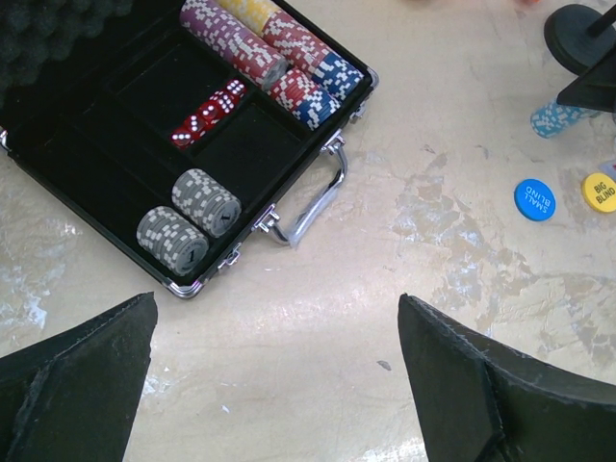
Question: Which is nearer to us in this shot, the spot at pixel (176, 333) or the spot at pixel (595, 81)?
A) the spot at pixel (176, 333)
B) the spot at pixel (595, 81)
Answer: A

Question: Can you estimate how far the spot at pixel (176, 333) is from the spot at pixel (595, 81)?
A) 11.5in
B) 18.6in
C) 30.0in
Answer: B

Question: Could you check which is nearer to the camera, the spot at pixel (531, 166) or the spot at pixel (146, 44)?
A) the spot at pixel (146, 44)
B) the spot at pixel (531, 166)
Answer: A

Question: What depth would a depth sensor at the camera report for the spot at pixel (329, 355)?
A) 1.6in
B) 14.7in
C) 7.0in
D) 3.3in
Answer: B

Question: how far away is the spot at pixel (316, 373) from the camera in this shot
A) 14.4in
B) 23.5in
Answer: A

Question: Are the camera and the spot at pixel (324, 397) separated by more than 7.5in?
A) Yes
B) No
Answer: A

